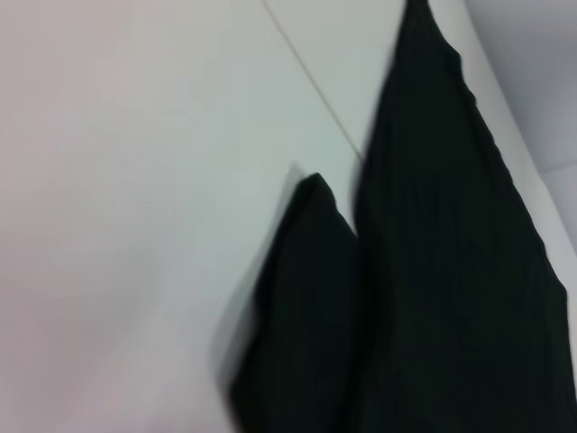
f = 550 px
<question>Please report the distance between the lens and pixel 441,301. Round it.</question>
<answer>~40 cm</answer>
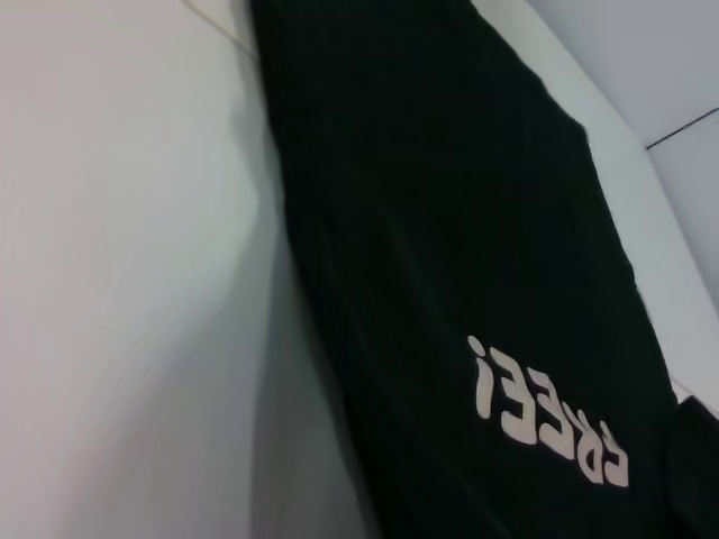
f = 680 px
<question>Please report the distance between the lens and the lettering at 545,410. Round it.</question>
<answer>~40 cm</answer>
